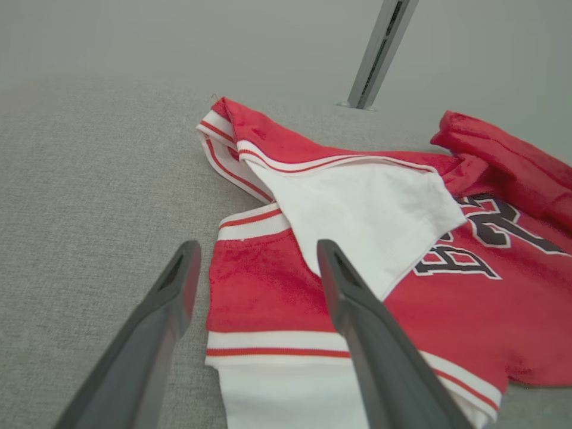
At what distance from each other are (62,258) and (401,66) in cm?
76.2

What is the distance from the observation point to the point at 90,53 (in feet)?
2.073

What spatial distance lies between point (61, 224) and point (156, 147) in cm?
10.5

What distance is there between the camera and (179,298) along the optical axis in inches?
3.08

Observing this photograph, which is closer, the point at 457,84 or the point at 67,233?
the point at 67,233

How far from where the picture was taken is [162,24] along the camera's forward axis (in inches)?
23.92

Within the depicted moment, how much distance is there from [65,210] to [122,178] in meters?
0.047

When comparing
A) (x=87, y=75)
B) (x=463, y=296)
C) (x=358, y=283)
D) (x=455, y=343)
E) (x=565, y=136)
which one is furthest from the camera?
(x=565, y=136)

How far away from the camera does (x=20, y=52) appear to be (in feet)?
2.013

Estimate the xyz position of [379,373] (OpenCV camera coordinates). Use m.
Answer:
(0.020, 0.033, 0.060)

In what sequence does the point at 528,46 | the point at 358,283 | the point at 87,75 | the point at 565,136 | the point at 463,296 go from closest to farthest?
1. the point at 358,283
2. the point at 463,296
3. the point at 87,75
4. the point at 528,46
5. the point at 565,136

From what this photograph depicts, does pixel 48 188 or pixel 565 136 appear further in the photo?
pixel 565 136

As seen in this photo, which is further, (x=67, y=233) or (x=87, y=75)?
(x=87, y=75)

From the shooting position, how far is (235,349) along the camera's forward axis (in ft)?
0.457

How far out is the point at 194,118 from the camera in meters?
0.307

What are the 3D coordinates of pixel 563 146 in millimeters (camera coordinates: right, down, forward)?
(802, -197, 868)

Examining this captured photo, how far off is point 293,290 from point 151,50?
693 millimetres

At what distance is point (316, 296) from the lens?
0.557 ft

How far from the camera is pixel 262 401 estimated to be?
0.420 ft

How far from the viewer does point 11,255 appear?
16.2 centimetres

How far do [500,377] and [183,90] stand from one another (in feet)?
1.303

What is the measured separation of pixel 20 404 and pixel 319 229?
17.7 cm

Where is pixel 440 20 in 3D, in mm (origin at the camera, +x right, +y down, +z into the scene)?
(326, -410, 640)
